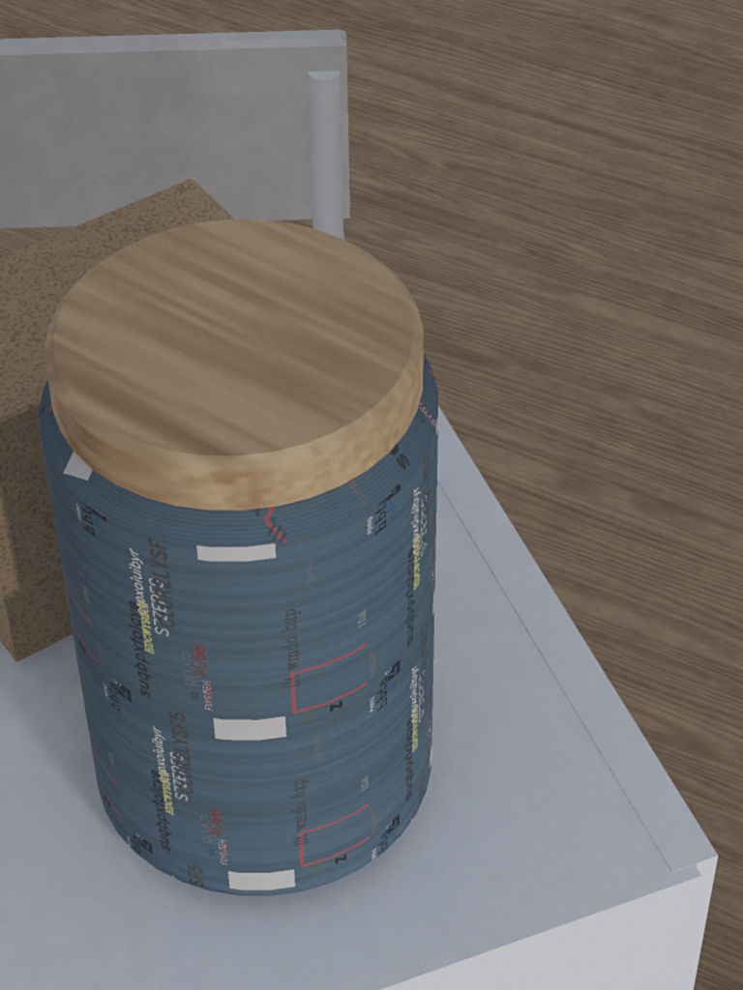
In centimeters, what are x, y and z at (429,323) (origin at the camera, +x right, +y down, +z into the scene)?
(7.7, -22.9, 284.3)

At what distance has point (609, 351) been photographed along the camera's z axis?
2.801 m

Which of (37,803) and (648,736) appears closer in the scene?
(37,803)

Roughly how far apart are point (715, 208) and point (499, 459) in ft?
1.975

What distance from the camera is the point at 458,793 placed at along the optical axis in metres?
0.535

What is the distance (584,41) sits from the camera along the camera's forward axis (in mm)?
3311

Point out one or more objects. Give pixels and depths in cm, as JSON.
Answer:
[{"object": "jar", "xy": [248, 548], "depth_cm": 42.1}]

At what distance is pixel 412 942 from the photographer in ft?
1.654

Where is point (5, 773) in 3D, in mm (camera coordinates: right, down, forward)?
(-93, 71, 540)

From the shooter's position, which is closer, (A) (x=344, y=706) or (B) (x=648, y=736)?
(A) (x=344, y=706)

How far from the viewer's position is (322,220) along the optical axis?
1.923 meters

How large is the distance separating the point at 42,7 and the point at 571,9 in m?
0.841

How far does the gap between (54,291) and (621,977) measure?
225 mm

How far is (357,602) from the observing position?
0.444 metres

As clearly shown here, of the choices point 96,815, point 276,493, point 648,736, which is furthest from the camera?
point 648,736

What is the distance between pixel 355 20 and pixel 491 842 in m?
2.953

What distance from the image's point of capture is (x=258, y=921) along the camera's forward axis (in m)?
0.508

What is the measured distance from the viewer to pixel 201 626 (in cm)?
43.8
